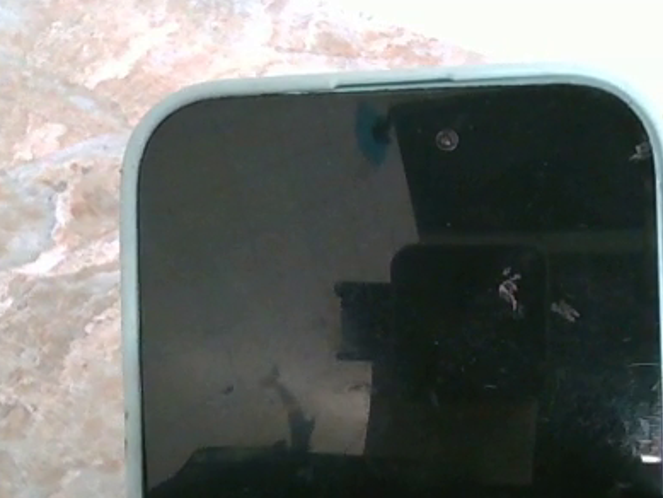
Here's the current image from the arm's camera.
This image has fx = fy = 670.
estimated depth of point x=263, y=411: 90 millimetres
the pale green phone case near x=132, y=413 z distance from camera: 93 millimetres
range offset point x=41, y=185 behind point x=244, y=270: 213 millimetres
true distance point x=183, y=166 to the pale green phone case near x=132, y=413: 35 millimetres
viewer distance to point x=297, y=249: 92 millimetres
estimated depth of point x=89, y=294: 284 millimetres
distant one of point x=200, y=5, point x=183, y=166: point x=200, y=5
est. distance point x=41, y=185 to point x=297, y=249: 247 millimetres
